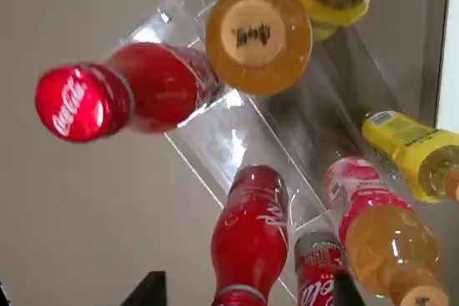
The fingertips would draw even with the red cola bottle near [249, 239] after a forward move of four centimetres.
